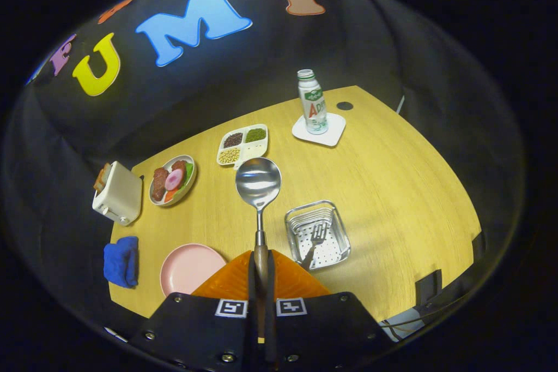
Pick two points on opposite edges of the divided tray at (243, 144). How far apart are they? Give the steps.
True size ≈ 17.9 cm
Edge pixels: (216, 158), (268, 132)
Apparent size = sqrt((268 - 216)^2 + (158 - 132)^2) = 58 px
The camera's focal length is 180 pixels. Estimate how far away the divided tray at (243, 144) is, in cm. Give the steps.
Distance from the camera = focal length * true size / apparent size = 180 * 17.9 / 58 = 55.6 cm
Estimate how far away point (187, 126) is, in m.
0.667
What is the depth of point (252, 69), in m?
0.493
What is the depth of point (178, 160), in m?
0.584
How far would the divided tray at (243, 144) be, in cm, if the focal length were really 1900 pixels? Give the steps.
Distance from the camera = focal length * true size / apparent size = 1900 * 17.9 / 58 = 586.4 cm
